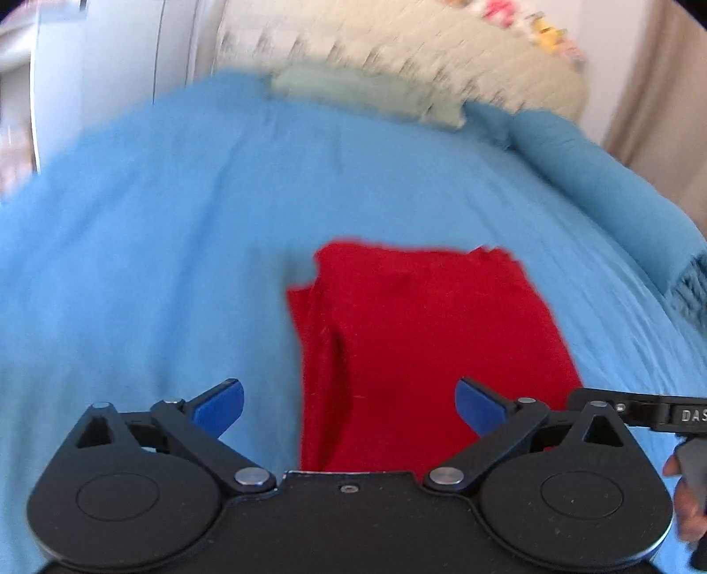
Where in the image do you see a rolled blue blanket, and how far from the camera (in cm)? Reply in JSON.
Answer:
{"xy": [610, 194], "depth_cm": 61.6}

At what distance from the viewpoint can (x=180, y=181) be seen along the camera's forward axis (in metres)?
0.29

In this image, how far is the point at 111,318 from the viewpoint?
165 mm

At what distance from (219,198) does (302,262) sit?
4.62 inches

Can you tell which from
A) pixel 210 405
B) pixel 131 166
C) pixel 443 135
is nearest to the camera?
pixel 210 405

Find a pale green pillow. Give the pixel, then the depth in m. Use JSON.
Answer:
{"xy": [367, 95], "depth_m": 0.843}

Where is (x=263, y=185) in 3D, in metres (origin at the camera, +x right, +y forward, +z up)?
(-0.093, 0.325, 0.129)

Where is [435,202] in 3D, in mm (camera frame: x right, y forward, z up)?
(116, 416, 140)

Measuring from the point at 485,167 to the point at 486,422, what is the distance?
0.72 metres

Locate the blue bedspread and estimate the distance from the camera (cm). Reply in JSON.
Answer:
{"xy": [177, 247], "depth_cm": 22.4}

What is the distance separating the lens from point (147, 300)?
18.4 centimetres

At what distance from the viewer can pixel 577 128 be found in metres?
0.78

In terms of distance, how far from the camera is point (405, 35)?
1.00 metres

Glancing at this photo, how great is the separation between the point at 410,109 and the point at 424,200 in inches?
26.38

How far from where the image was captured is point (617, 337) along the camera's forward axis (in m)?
0.32

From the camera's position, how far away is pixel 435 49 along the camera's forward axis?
3.412 feet

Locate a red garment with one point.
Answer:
(424, 336)

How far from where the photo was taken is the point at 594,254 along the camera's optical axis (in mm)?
486

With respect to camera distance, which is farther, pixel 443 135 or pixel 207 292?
pixel 443 135

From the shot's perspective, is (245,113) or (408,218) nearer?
(408,218)

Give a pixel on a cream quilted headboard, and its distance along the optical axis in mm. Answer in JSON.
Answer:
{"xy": [398, 49], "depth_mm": 1037}

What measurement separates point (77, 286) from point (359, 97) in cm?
93.3
